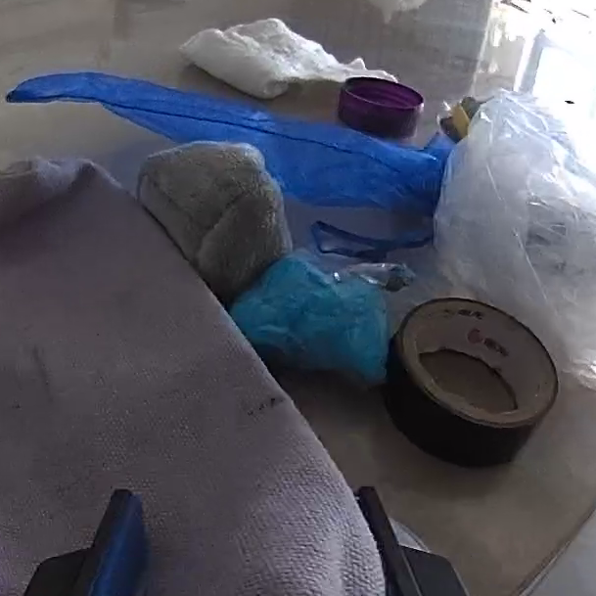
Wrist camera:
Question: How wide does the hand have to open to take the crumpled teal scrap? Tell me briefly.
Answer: 0.032 meters, roughly.

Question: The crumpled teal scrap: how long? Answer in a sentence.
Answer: I'd guess 0.047 meters.

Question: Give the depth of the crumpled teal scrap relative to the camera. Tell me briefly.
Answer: Roughly 0.174 meters.

